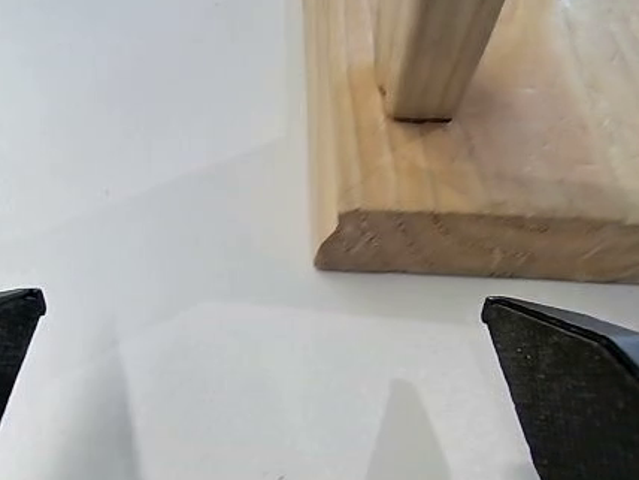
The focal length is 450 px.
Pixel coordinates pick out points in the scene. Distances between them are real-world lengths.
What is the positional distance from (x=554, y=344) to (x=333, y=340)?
0.178 feet

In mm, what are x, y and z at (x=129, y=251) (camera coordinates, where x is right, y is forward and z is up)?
(-54, 124, -3)

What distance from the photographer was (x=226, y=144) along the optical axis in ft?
0.502

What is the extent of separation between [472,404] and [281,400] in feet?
0.156

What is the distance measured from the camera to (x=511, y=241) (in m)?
0.121

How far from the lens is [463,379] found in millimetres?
118

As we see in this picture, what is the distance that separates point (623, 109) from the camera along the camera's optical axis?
0.142 m

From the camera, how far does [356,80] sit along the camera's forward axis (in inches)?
5.13

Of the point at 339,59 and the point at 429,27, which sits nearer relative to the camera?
the point at 429,27

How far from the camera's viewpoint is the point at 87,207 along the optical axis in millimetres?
131

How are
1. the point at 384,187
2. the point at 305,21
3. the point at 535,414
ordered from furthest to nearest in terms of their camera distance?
1. the point at 305,21
2. the point at 384,187
3. the point at 535,414

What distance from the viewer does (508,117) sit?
131mm

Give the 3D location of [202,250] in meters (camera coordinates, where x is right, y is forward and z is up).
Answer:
(-0.034, 0.128, -0.003)

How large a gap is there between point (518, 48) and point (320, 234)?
90 millimetres

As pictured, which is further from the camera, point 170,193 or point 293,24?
point 293,24

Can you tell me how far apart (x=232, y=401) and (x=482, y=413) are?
6.2 centimetres

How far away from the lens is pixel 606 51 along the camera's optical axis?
160 millimetres

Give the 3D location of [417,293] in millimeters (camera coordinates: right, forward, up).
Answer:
(27, 131, -15)

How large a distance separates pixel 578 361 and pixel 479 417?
0.159 feet

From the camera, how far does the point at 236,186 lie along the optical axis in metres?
0.143

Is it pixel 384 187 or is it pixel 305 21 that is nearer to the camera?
pixel 384 187

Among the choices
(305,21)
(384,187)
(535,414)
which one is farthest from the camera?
(305,21)
